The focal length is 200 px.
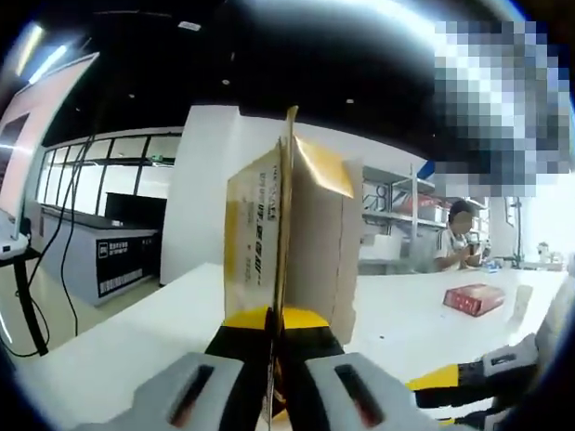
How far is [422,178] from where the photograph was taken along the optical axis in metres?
3.11

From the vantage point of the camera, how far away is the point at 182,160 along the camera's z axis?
2.33 m

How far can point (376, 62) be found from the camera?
1479mm

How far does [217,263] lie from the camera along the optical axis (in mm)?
2409

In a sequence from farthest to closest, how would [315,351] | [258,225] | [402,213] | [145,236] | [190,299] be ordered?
[402,213], [145,236], [190,299], [258,225], [315,351]

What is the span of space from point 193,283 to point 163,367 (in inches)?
16.14

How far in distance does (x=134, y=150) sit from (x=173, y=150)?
87.4 cm

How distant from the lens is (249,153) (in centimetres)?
258.7

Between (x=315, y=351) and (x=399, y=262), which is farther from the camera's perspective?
(x=399, y=262)

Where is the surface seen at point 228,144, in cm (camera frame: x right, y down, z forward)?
(-78.8, -96.5, 246.1)

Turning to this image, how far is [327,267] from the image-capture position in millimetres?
116

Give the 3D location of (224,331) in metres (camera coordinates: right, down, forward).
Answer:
(-0.030, 0.055, 0.078)

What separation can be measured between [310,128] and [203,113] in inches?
63.32

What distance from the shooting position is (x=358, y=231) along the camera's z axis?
0.12 metres

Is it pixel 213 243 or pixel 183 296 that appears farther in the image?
pixel 213 243

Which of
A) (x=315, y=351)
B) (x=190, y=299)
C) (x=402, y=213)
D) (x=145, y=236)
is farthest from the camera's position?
(x=402, y=213)

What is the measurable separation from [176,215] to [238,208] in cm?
258.4

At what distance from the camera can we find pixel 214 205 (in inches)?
95.46

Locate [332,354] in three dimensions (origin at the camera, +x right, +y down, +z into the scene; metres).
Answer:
(0.018, 0.055, 0.062)

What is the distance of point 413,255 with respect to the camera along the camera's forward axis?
2.06 metres

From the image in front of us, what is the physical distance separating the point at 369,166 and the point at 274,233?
2.42 metres

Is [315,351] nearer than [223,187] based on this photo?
Yes

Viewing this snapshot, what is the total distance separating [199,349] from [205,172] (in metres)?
2.50
